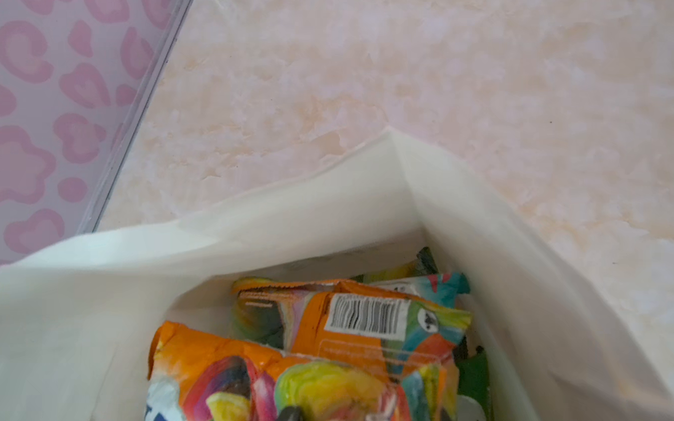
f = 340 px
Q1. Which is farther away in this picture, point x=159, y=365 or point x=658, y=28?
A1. Point x=658, y=28

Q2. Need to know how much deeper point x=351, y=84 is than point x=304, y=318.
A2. 9.8 in

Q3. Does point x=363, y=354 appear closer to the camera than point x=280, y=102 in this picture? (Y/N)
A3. Y

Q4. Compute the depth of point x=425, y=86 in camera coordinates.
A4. 14.3 in

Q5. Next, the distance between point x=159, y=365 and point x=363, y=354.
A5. 3.3 in

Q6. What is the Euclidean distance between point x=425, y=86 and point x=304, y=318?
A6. 11.7 in

